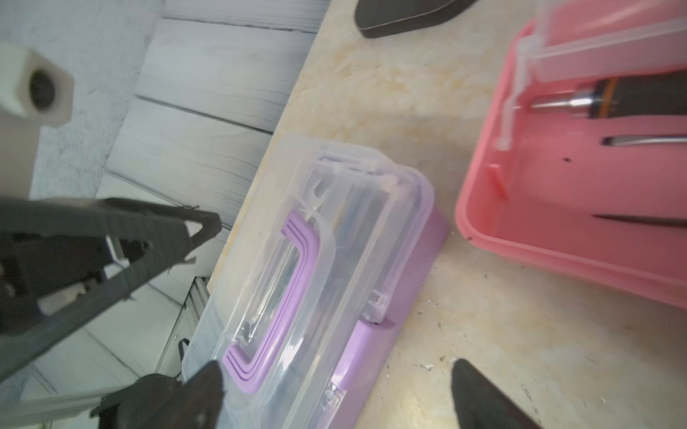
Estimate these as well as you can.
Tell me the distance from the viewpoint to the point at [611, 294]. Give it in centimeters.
15.2 centimeters
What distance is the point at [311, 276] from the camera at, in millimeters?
157 millimeters
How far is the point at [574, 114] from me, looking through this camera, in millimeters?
182 millimeters
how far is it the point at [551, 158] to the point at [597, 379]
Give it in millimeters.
142 millimeters
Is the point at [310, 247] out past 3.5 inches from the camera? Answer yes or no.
Yes
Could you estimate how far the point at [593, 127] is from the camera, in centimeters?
17.5 centimeters
